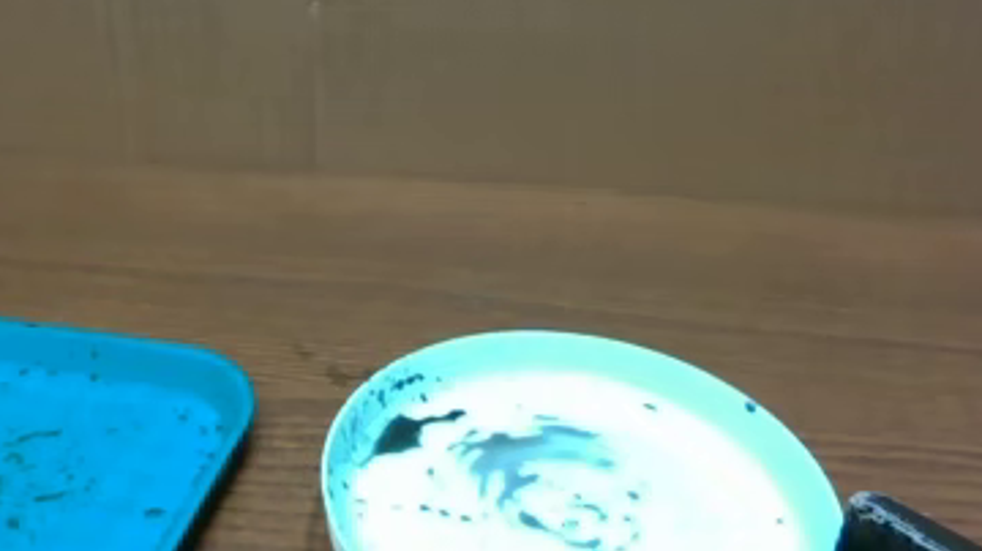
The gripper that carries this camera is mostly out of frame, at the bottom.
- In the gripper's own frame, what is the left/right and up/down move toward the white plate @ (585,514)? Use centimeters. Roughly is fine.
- Move the gripper 7 cm to the right and 16 cm down.
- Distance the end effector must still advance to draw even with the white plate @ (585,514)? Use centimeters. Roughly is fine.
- 18 cm.
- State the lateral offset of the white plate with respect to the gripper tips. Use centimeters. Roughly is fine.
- About 7 cm to the right, I think.
